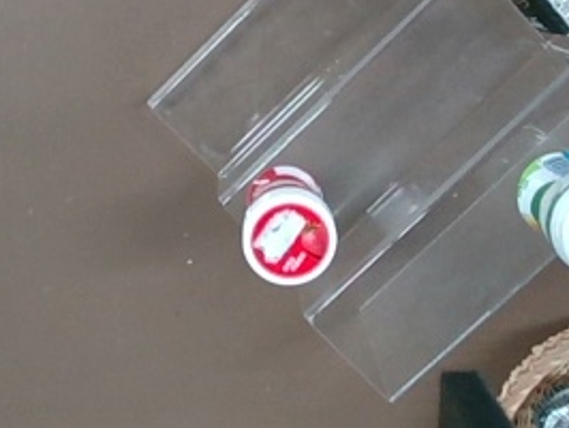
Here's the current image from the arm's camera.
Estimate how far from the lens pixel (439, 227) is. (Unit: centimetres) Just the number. 62.4
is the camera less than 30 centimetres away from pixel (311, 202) No
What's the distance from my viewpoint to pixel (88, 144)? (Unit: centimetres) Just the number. 63.3
